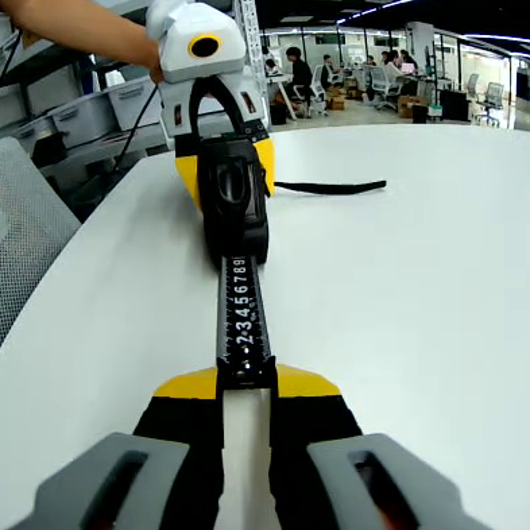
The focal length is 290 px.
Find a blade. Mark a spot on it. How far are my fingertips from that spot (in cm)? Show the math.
Where the fingertips would meet: pixel (258, 363), depth ~ 12.5 cm
Blade: pixel (247, 362), depth ~ 11.8 cm
Ahead = object depth - fingertip depth = 11.8 - 12.5 = -0.7 cm
Right of the fingertips ~ -0.5 cm
Down from the fingertips ~ -0.5 cm
Straight-line distance = sqrt(ahead**2 + right**2 + down**2) = sqrt((-0.7)**2 + (-0.5)**2 + (-0.5)**2) = 1.0 cm
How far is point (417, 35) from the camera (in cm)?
407.3
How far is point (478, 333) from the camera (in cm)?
12.0
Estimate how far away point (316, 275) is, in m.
0.191
